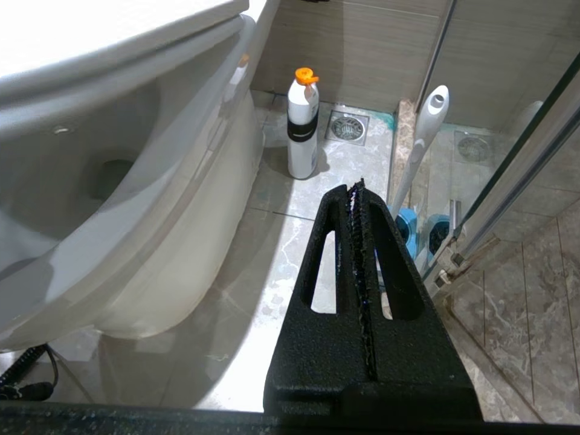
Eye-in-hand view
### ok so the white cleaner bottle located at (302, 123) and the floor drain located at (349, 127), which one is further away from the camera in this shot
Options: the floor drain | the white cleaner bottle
the floor drain

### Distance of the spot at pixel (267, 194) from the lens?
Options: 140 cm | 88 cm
88 cm

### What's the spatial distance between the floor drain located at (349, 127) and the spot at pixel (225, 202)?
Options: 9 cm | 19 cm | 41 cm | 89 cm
41 cm

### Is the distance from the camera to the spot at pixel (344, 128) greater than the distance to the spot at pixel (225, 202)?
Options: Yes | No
Yes

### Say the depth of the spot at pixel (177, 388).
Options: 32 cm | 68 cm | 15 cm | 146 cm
68 cm

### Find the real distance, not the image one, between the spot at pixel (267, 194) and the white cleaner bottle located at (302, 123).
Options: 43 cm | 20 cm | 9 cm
20 cm

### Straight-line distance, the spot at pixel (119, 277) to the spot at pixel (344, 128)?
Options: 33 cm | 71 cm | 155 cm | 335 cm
71 cm

